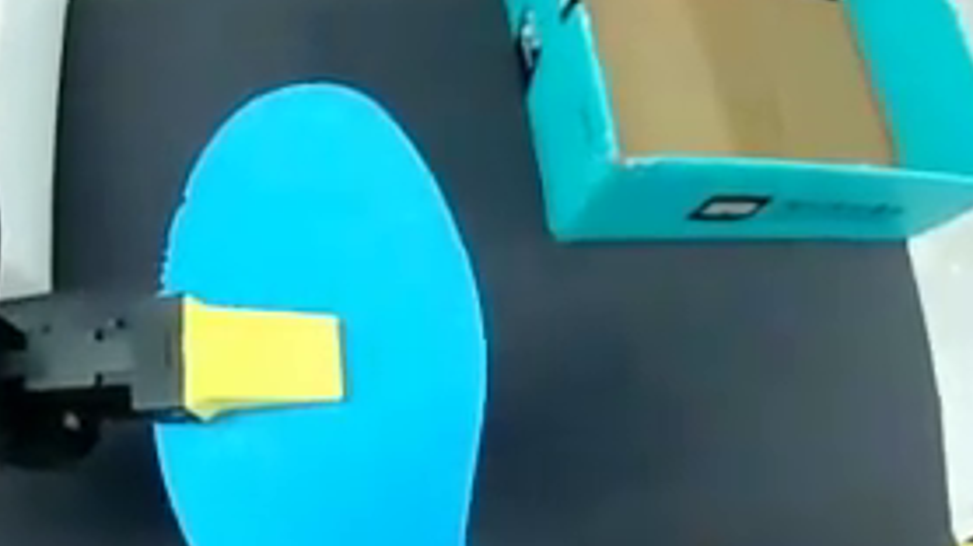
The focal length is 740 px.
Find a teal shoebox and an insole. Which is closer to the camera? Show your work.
Teal shoebox: at (743, 47), depth ≈ 60.0 cm
Insole: at (323, 516), depth ≈ 18.1 cm
Comparison: 18.1 < 60.0
Closer: insole
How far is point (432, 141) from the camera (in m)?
0.58
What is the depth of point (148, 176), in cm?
57.4
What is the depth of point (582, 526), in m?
0.55
